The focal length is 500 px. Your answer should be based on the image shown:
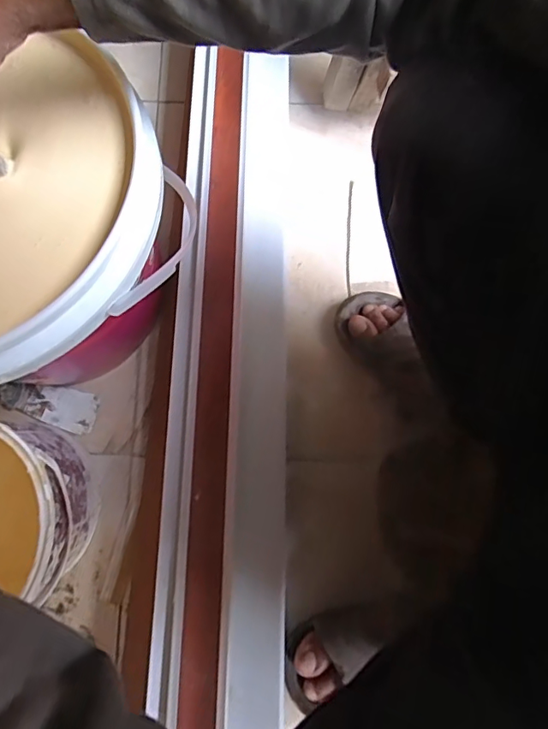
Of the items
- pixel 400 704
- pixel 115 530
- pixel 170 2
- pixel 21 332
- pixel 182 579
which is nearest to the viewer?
pixel 170 2

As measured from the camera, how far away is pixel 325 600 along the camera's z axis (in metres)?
0.613

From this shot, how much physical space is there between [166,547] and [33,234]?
0.353 meters

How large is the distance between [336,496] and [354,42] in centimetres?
49.8

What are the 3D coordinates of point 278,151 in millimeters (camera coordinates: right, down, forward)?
(6, -299, 659)

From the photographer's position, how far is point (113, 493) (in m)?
0.605

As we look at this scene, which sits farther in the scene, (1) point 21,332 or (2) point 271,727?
(2) point 271,727

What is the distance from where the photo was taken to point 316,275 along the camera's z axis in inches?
25.96

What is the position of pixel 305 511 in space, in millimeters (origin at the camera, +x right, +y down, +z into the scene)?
(29, 155, 627)

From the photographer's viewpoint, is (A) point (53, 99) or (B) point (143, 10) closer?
(B) point (143, 10)

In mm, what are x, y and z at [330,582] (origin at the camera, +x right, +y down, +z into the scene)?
(55, 223, 620)

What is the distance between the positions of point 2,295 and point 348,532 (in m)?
0.471

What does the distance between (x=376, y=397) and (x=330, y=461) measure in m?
0.093

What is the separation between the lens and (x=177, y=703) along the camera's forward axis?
511 mm

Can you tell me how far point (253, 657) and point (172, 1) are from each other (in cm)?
57.4

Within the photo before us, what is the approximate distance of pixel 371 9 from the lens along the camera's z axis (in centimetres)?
23.9

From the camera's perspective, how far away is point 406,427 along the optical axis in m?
0.649

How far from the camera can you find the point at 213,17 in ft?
0.747

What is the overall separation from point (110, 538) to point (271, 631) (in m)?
0.194

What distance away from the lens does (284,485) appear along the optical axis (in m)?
0.625

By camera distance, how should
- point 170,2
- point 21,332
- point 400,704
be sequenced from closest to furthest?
1. point 170,2
2. point 21,332
3. point 400,704

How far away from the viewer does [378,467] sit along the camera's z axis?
0.644m

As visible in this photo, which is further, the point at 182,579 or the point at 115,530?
the point at 115,530
